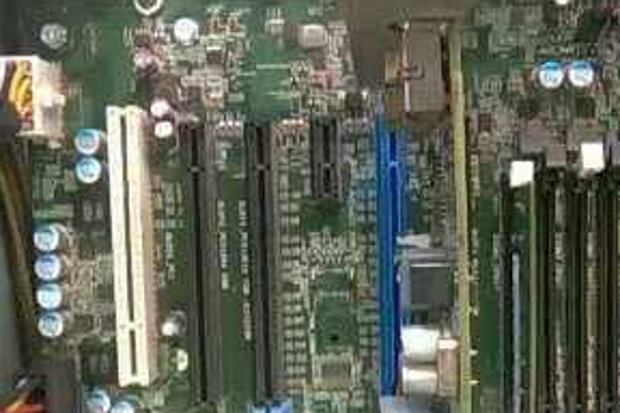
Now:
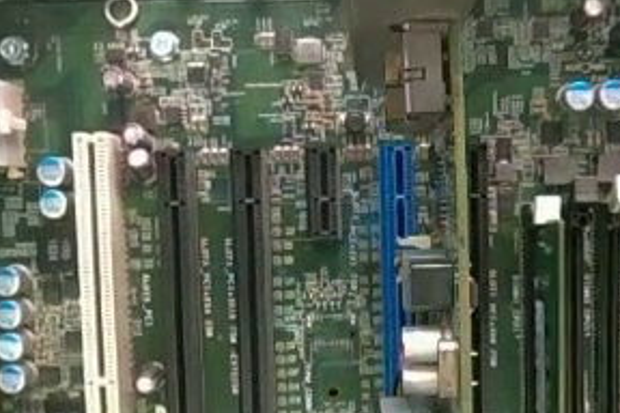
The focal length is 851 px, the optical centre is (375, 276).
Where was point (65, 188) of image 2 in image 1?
[99, 156]
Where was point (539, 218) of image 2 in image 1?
[514, 181]
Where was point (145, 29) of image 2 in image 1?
[169, 16]
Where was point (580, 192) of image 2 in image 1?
[550, 158]
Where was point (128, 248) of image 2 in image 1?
[153, 210]
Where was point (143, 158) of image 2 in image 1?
[167, 129]
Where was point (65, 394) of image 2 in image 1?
[97, 339]
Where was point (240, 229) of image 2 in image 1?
[252, 192]
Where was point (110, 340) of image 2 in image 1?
[139, 290]
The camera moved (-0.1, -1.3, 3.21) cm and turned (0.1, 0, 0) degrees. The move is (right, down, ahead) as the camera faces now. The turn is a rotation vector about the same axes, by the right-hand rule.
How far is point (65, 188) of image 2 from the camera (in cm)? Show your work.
In image 1: (99, 156)
Lens distortion: small
Without the rotation = (99, 156) rotated by (-0.1, 0, 0) degrees = (99, 158)
Disparity in x = 99 − 65 = 34 px
Pixels from centre = 99 − 375 = -276 px
Depth = (focal length × move right − pixels from centre × move ahead) ÷ disparity = (851 × (-0.1) − (-276) × 3.21) ÷ 34 = (-85.1 − (-885.96)) ÷ 34 = 800.86 ÷ 34 = 23.6 cm
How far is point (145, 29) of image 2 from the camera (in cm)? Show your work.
In image 1: (169, 16)
Lens distortion: small
Without the rotation = (169, 16) rotated by (-0.1, 0, 0) degrees = (169, 18)
Disparity in x = 169 − 145 = 24 px
Pixels from centre = 169 − 375 = -206 px
Depth = (focal length × move right − pixels from centre × move ahead) ÷ disparity = (851 × (-0.1) − (-206) × 3.21) ÷ 24 = (-85.1 − (-661.26)) ÷ 24 = 576.16 ÷ 24 = 24.0 cm
